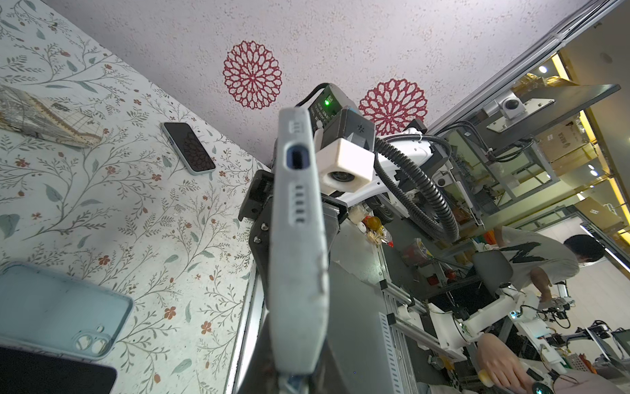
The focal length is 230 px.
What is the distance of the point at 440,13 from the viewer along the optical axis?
0.558m

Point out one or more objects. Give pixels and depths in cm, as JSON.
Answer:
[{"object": "phone case", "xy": [297, 238], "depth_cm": 5.9}]

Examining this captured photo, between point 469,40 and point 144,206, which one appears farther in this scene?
point 469,40

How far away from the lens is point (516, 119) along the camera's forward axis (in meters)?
0.622

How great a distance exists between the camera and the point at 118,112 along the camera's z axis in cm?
44.7

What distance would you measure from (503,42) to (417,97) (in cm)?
20.8

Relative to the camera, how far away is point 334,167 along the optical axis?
169 mm

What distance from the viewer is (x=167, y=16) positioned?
1.772 feet

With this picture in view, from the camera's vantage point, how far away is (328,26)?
1.859 feet

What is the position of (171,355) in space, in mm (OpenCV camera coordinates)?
(-206, 212, 313)

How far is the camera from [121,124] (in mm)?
438

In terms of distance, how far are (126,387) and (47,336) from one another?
0.348 feet

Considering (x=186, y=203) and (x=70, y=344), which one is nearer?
(x=70, y=344)

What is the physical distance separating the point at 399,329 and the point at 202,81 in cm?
93.8

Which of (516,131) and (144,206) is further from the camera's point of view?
(516,131)

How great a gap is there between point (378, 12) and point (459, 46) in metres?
0.226

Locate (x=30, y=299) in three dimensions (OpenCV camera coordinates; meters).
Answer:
(-0.336, 0.114, 0.241)

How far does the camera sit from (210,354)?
0.347m
